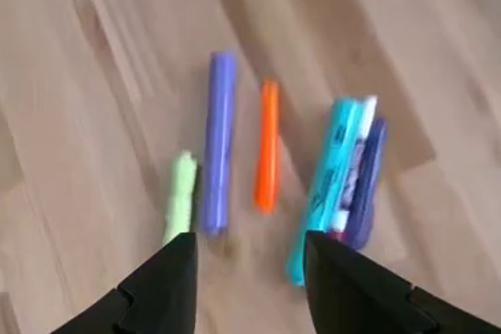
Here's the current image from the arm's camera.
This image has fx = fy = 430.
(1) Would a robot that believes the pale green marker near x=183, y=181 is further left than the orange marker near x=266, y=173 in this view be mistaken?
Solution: no
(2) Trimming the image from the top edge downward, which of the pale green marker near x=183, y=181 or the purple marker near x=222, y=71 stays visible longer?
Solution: the pale green marker
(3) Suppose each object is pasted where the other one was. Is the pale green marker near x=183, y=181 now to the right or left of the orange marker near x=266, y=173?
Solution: right
